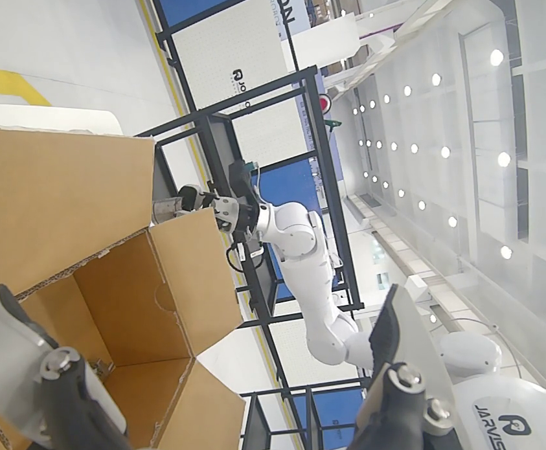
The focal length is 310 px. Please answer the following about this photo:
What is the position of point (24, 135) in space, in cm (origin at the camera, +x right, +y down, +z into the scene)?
(-16.7, -6.2, 19.9)

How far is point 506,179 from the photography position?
4.615 metres

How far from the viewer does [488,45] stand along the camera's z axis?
4.384 metres

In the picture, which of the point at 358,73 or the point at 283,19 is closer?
the point at 283,19

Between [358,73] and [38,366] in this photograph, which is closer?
[38,366]

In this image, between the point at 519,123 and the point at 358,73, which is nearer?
the point at 519,123

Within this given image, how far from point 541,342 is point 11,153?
5852 mm

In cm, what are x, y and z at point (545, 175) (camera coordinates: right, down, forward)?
(336.5, -60.6, 413.8)

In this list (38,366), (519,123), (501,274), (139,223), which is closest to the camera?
(38,366)

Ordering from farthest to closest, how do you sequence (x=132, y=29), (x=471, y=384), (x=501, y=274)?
(x=501, y=274)
(x=132, y=29)
(x=471, y=384)

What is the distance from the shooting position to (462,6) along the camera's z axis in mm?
4508

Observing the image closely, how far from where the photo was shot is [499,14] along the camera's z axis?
4.129m

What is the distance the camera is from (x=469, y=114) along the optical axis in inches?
192.83

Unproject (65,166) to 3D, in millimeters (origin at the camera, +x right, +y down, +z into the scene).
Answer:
(-168, -49, 242)

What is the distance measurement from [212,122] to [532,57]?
15.057 ft

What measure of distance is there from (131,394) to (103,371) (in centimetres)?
8.1

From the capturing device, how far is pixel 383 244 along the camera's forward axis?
21.136 feet

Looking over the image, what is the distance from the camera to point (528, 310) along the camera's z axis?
4.441 meters

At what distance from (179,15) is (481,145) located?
4.344 metres

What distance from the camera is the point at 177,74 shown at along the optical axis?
2.993 metres

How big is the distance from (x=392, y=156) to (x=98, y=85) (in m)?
5.900

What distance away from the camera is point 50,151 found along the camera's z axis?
22.3cm

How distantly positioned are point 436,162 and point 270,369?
14.775 feet
